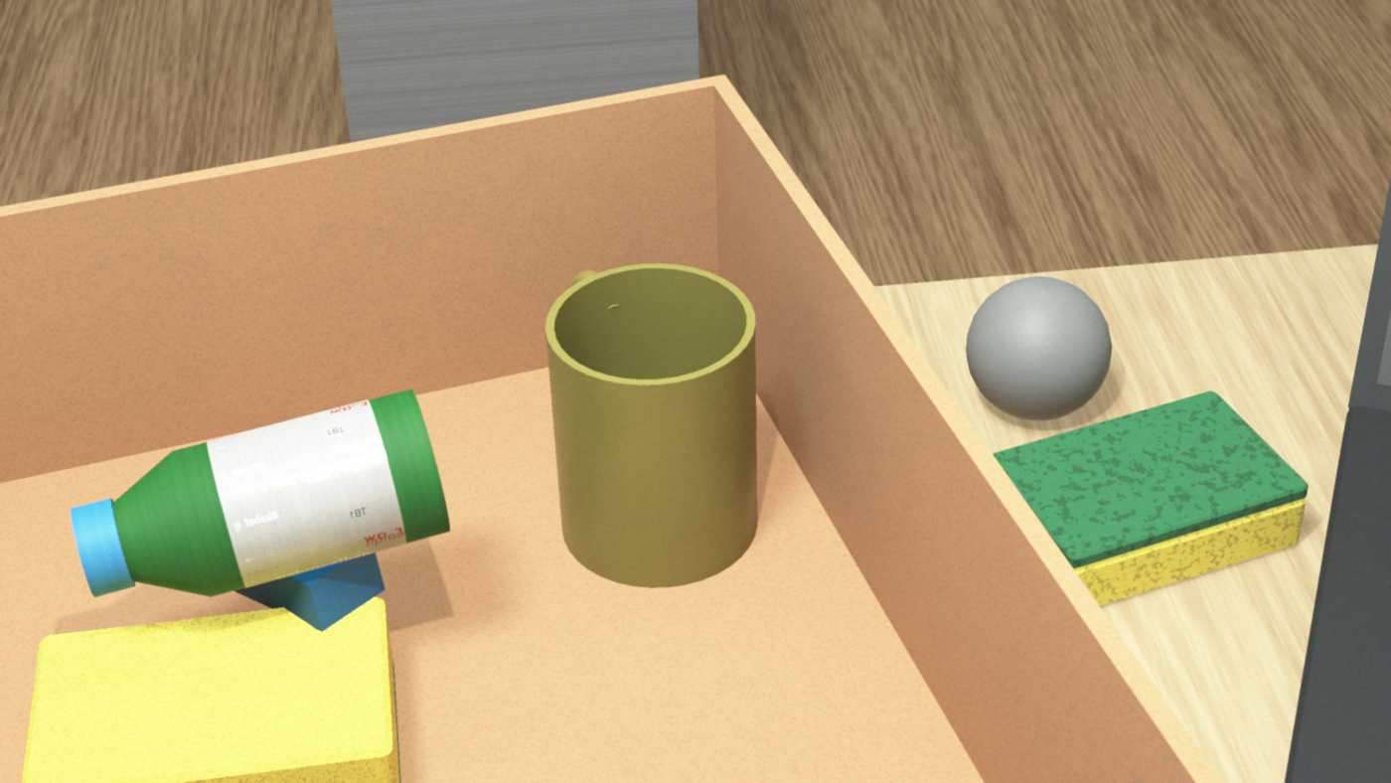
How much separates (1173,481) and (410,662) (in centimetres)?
28.1

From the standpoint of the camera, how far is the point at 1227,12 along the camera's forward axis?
8.235ft

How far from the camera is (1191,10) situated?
2516 millimetres

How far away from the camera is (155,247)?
809 millimetres

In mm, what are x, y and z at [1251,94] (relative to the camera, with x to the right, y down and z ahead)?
(601, -321, 2357)

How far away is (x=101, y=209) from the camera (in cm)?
79.3

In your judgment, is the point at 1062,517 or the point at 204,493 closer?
the point at 204,493

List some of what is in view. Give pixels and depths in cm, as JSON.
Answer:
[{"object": "mug", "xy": [655, 440], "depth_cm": 74.8}, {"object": "ball", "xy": [1038, 348], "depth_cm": 82.9}]

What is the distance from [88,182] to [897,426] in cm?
172.0

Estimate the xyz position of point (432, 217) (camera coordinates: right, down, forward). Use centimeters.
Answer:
(-10.1, -6.7, 84.0)

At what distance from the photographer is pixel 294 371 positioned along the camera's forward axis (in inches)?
33.87

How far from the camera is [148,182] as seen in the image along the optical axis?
2.620 feet

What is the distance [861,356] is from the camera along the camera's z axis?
0.740 meters

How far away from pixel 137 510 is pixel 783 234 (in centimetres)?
25.3

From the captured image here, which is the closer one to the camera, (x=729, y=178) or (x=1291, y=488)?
(x=1291, y=488)

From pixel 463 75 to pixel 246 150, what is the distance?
1.927 ft

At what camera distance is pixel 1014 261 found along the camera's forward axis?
211.2 cm
